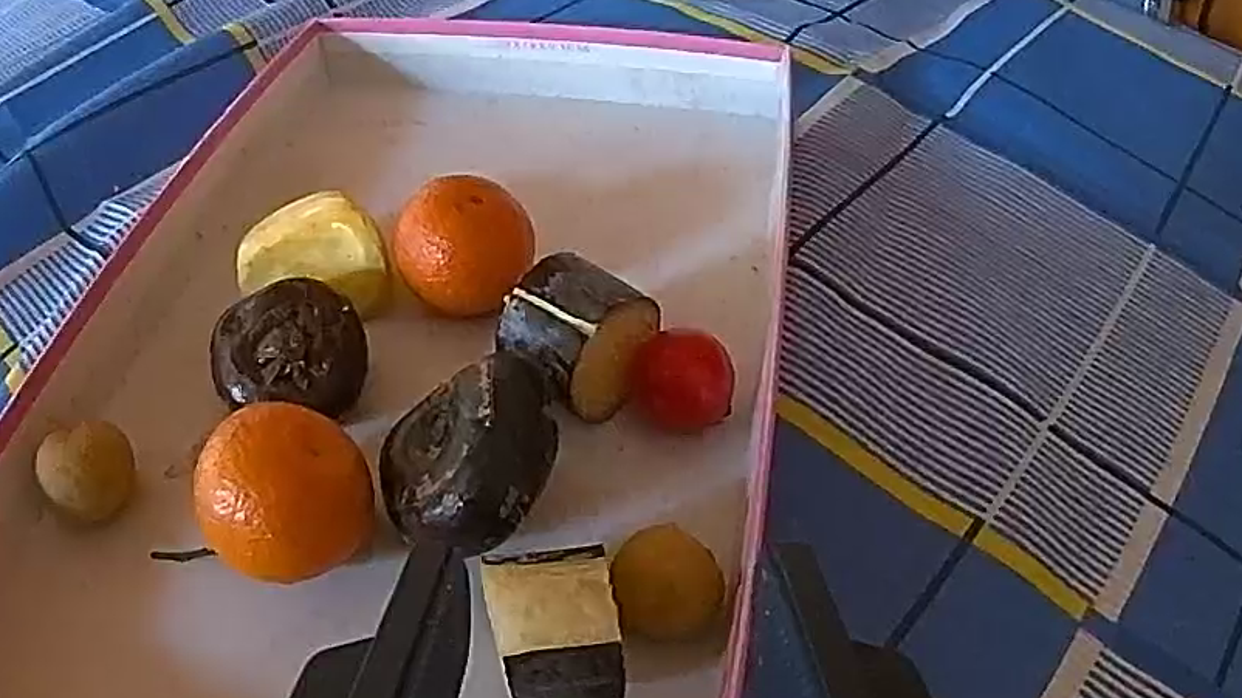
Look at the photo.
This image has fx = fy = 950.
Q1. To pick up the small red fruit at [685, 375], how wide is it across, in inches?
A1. The small red fruit at [685, 375] is roughly 1 inch across.

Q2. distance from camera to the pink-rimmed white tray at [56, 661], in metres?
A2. The distance from the camera to the pink-rimmed white tray at [56, 661] is 0.19 metres.

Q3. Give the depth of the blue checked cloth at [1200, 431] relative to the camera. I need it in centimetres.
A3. From the lens, the blue checked cloth at [1200, 431] is about 25 centimetres away.

